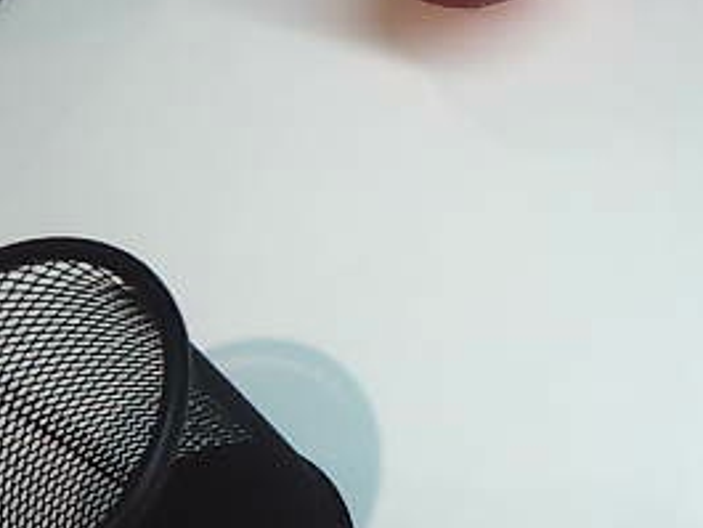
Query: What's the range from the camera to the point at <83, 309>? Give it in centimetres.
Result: 27.8 cm.
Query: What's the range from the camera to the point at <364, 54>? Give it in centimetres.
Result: 41.2 cm.
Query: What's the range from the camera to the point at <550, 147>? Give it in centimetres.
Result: 35.8 cm.
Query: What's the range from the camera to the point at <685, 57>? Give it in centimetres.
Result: 35.6 cm.
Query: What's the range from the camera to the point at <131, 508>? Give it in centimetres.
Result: 21.8 cm.
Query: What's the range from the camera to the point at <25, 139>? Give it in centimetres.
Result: 46.0 cm.
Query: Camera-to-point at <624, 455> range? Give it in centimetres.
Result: 29.3 cm.
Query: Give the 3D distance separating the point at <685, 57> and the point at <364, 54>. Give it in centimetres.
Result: 10.8 cm.
